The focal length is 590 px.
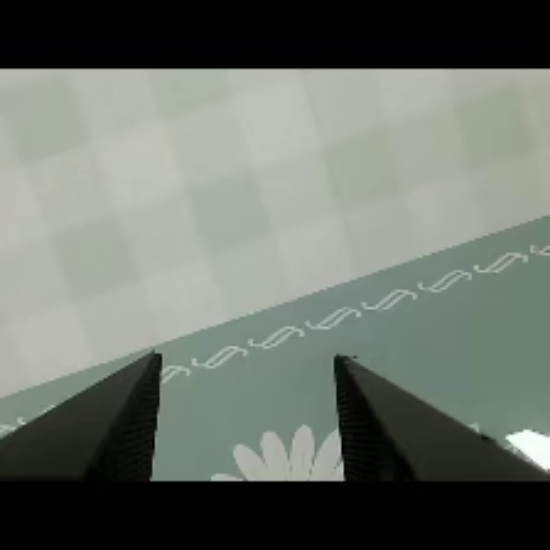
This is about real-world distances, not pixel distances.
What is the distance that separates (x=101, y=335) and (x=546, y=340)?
26.4cm

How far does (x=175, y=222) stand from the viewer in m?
0.324

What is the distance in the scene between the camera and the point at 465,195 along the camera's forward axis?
33.8 cm

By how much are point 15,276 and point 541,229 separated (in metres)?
0.300

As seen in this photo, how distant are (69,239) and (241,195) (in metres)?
0.096

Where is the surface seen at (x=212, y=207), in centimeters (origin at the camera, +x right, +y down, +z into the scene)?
(-2.4, -4.2, 32.4)

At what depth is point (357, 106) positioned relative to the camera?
32.4 centimetres

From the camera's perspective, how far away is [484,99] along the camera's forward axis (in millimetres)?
330

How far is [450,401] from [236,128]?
20.6 centimetres

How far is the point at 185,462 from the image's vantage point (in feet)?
1.139

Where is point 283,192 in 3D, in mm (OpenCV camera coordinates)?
(15, -51, 327)

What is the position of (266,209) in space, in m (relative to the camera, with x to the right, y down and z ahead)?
(0.006, -0.041, 0.328)

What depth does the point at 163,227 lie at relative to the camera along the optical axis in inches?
12.73

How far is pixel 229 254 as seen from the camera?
0.330 m

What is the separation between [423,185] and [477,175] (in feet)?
0.106

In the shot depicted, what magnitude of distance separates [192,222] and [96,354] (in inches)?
3.62

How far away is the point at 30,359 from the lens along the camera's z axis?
0.328 m

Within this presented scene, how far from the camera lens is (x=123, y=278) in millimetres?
326
